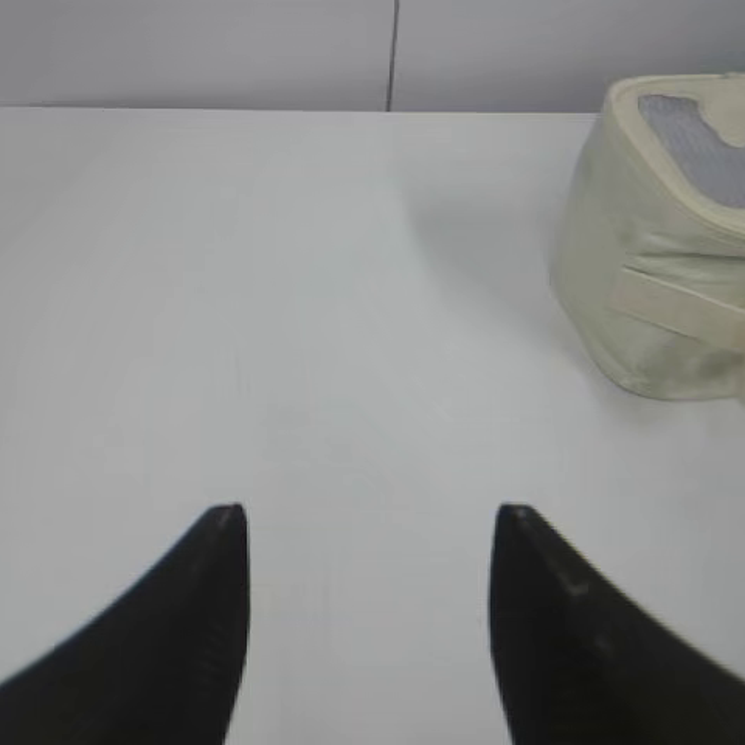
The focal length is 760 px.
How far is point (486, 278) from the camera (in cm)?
55.0
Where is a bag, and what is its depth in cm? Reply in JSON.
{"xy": [702, 263], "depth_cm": 41.8}
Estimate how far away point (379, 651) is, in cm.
36.6
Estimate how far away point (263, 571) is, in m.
0.390
